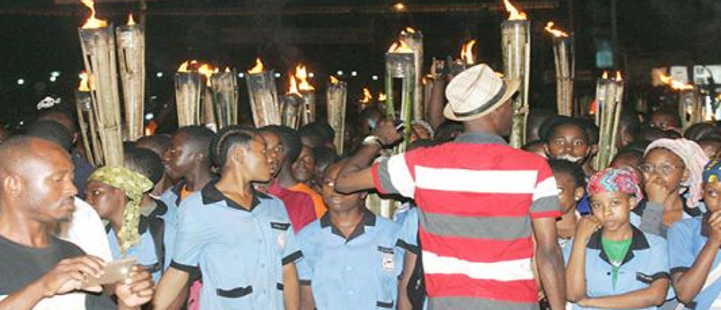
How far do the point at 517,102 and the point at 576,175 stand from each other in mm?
2274

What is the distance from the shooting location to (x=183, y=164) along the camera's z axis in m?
7.61

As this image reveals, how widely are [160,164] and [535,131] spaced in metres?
4.21

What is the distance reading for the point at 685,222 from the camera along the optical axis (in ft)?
20.9

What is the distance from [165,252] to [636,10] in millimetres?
36049

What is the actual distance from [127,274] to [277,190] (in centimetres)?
414

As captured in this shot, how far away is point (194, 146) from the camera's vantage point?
25.0 feet

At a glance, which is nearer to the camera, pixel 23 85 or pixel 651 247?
pixel 651 247

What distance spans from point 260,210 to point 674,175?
8.12 feet

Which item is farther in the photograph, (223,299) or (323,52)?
(323,52)

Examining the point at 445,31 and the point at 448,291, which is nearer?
the point at 448,291

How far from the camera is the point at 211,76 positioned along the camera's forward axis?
10.5 metres

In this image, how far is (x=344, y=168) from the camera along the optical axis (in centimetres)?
634

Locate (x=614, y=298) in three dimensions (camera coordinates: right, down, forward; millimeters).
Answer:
(1306, 736, 6002)

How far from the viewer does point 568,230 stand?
651 centimetres

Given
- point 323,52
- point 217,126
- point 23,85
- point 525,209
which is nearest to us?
point 525,209

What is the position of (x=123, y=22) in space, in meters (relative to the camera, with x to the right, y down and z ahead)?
(-5.54, -3.10, 27.37)

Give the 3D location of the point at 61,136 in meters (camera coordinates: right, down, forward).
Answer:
(-1.90, -0.12, 7.42)

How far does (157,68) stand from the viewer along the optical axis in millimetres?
29380

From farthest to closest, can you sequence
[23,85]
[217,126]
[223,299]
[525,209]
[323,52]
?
[323,52] → [23,85] → [217,126] → [223,299] → [525,209]

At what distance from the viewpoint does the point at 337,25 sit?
32.9m

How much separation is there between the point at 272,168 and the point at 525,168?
2.38m

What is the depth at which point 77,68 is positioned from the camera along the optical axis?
96.8 ft
